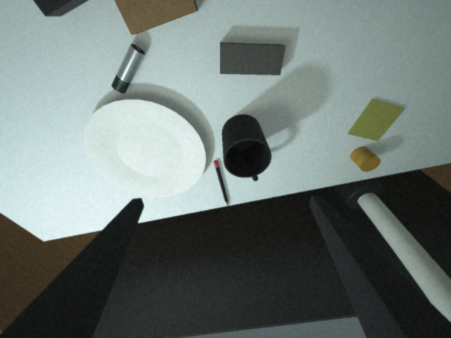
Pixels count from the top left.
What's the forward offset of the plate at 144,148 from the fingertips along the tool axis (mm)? 258 millimeters
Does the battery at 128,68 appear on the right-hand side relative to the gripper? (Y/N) N
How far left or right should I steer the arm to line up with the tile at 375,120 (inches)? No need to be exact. Right by 11 inches
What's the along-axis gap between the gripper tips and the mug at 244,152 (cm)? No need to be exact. 25 centimeters
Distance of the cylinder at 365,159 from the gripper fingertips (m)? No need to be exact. 0.39 meters
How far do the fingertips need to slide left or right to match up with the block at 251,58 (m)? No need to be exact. Right by 0.04 meters
